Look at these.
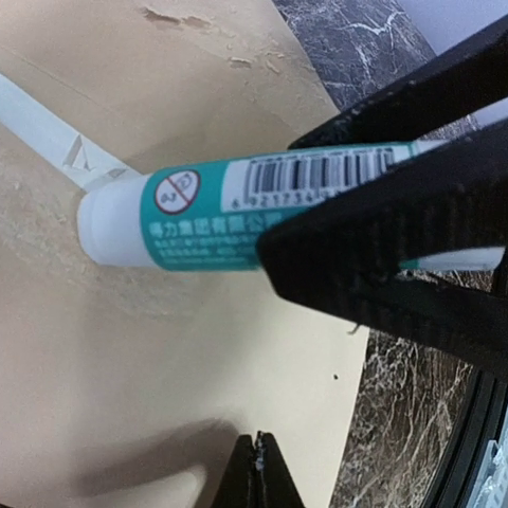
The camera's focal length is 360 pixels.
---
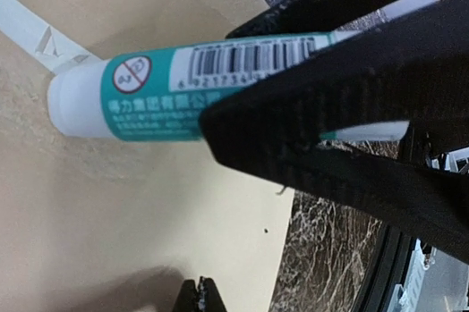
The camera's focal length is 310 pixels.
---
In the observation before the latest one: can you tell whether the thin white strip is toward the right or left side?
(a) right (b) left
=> b
